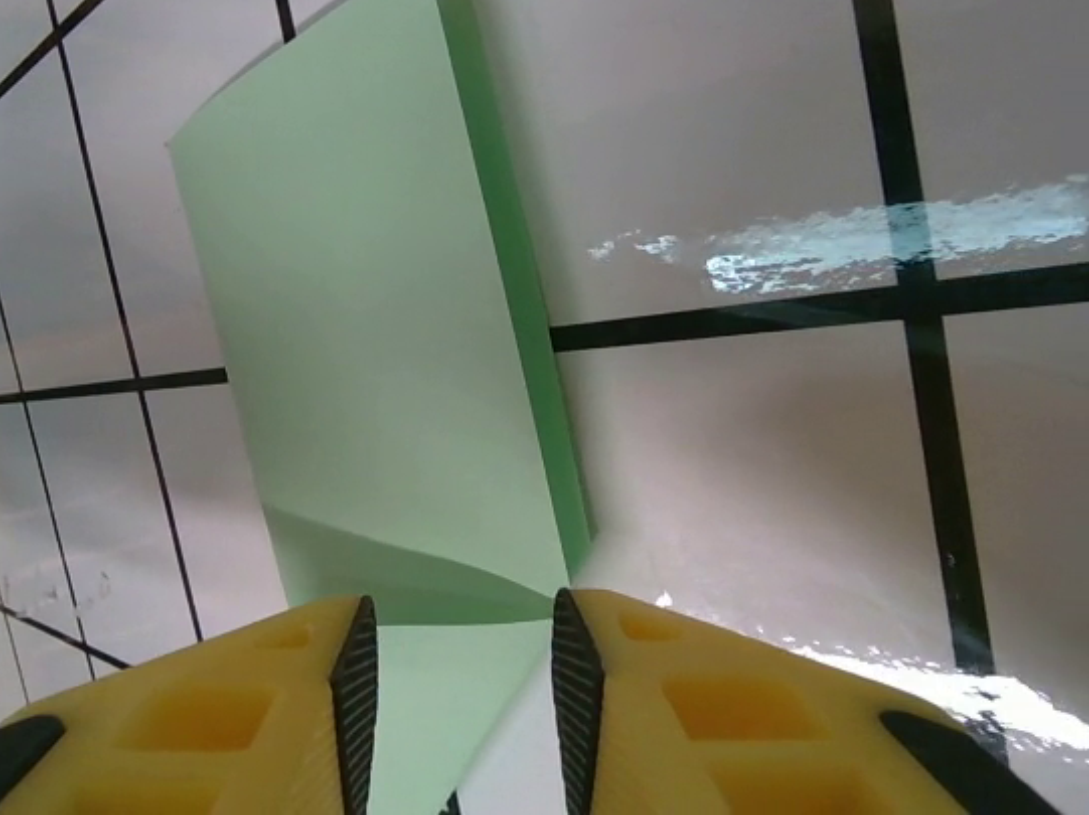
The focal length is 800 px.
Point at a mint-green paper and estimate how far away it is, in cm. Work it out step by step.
Pixel: (325, 172)
Opposite edges: (306, 30), (487, 730)
Size in pixels = √((487 - 306)² + (730 - 30)²) = 723 px
True size ≈ 13.9 cm
Distance = focal length × true size / size in pixels = 800 × 13.9 / 723 = 15.4 cm
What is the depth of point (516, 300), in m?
0.128
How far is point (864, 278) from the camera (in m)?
0.092
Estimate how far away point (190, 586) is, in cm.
23.2
